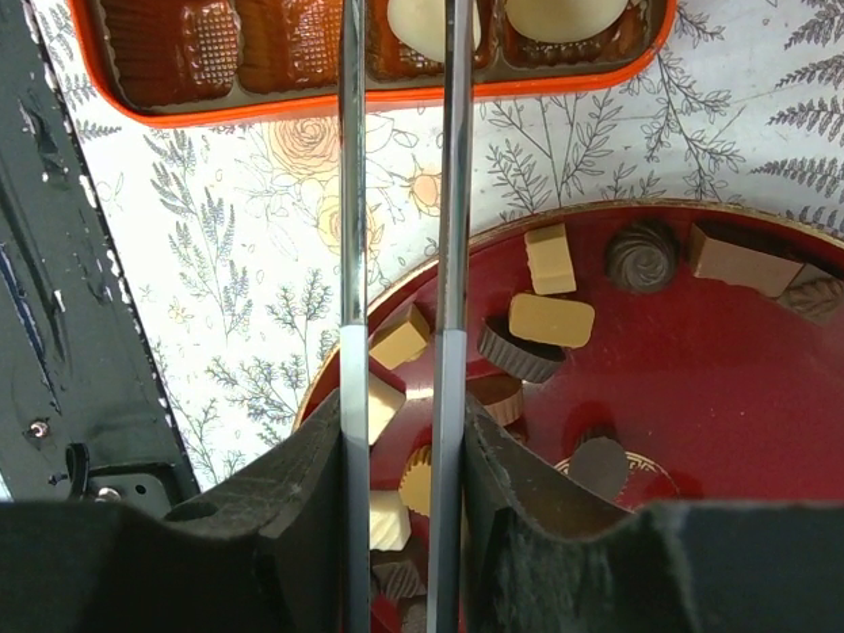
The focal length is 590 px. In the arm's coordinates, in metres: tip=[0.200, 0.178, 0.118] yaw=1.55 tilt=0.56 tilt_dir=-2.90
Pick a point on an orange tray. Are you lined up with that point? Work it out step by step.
Orange tray: pixel (195, 60)
Where the gripper would land: (447, 287)
Gap right in the image: about -0.098 m
Gap up in the image: about 0.091 m
Image right, in the arm's axes = (cos(yaw), sin(yaw)) = (cos(1.55), sin(1.55)) = (0.021, 1.000)
Image up, in the arm's axes = (-sin(yaw), cos(yaw)) = (-1.000, 0.021)
Move = gap right * image right + gap up * image up = -0.098 * (0.021, 1.000) + 0.091 * (-1.000, 0.021) = (-0.093, -0.096) m
New position = tip + move = (0.200, 0.178) + (-0.093, -0.096) = (0.107, 0.082) m
Length of the move = sqrt((-0.093)^2 + (-0.096)^2) = 0.134 m
Lined up (within 0.02 m)? 0.134 >= 0.02, so no
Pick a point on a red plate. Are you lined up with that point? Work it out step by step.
Red plate: pixel (770, 405)
Where the gripper would land: (447, 287)
Gap right in the image: about 0.139 m
Gap up in the image: about -0.047 m
Image right, in the arm's axes = (cos(yaw), sin(yaw)) = (cos(1.55), sin(1.55)) = (0.021, 1.000)
Image up, in the arm's axes = (-sin(yaw), cos(yaw)) = (-1.000, 0.021)
Move = gap right * image right + gap up * image up = 0.139 * (0.021, 1.000) + (-0.047) * (-1.000, 0.021) = (0.050, 0.138) m
New position = tip + move = (0.200, 0.178) + (0.050, 0.138) = (0.250, 0.316) m
Length of the move = sqrt(0.050^2 + 0.138^2) = 0.147 m
Lined up (within 0.02 m)? 0.147 >= 0.02, so no
